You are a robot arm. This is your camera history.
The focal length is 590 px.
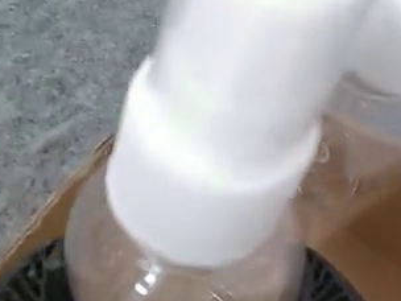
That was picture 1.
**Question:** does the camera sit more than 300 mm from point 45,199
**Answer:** no

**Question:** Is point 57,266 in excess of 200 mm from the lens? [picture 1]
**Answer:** no

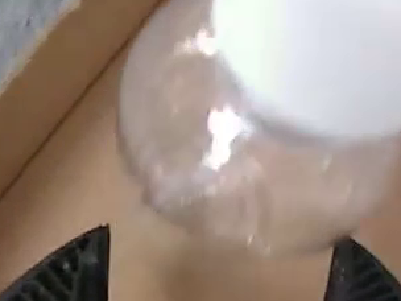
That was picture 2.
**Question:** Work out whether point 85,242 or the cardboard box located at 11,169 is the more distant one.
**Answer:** the cardboard box located at 11,169

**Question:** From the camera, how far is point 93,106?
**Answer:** 216 mm

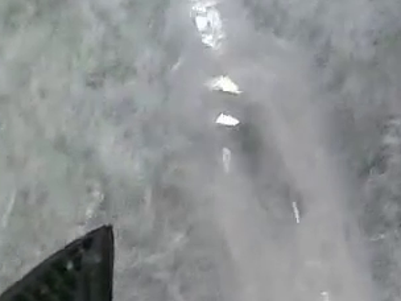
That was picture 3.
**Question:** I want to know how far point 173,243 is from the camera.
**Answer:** 188 mm

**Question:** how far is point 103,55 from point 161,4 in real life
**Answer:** 22 mm

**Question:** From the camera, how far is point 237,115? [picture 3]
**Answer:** 182 mm

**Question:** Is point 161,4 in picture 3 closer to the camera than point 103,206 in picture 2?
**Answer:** yes

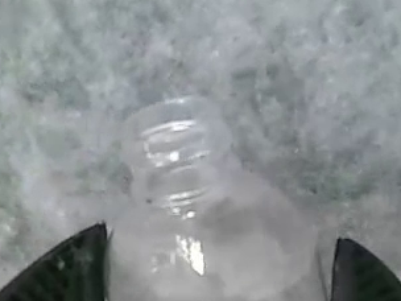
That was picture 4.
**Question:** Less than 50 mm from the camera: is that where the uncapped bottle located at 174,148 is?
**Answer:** no

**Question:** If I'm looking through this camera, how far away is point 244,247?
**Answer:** 123 mm

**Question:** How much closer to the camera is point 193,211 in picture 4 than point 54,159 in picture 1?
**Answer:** 122 mm

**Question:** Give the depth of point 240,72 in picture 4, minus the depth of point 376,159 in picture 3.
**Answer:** -72 mm

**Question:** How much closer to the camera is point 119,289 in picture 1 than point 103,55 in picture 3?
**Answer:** 72 mm

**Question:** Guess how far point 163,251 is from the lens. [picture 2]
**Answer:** 205 mm

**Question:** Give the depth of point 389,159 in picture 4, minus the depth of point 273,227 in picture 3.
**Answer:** -64 mm

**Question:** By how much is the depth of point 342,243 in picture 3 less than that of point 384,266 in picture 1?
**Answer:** 50 mm

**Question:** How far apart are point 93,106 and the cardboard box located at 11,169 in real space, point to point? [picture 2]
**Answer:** 39 mm

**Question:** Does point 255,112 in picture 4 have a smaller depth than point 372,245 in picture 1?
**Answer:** yes

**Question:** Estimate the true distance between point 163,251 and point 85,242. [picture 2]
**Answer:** 83 mm

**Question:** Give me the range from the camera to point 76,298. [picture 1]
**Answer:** 110 mm

